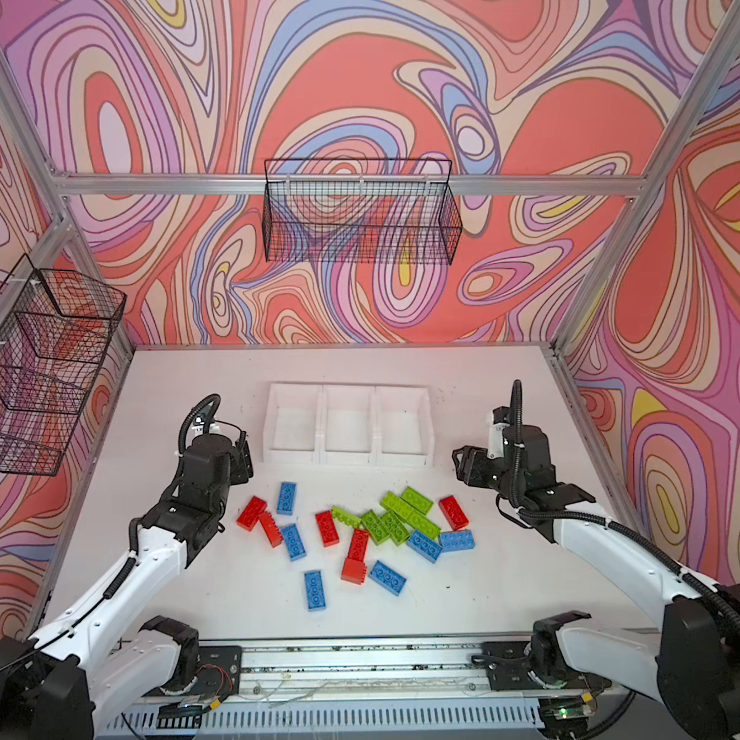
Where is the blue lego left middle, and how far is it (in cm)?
(296, 547), 86.1 cm
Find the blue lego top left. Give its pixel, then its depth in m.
(287, 493), 0.943 m
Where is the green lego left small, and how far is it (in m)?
(353, 521), 0.896 m
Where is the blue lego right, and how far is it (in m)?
(461, 539), 0.877 m
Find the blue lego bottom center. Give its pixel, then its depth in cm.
(381, 572), 83.5 cm
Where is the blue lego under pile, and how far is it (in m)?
(425, 546), 0.868 m
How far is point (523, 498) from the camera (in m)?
0.661
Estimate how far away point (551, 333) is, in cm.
127.4
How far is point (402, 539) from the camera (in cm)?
88.1
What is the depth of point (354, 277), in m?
1.132
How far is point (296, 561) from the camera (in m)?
0.864
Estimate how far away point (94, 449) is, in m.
1.077
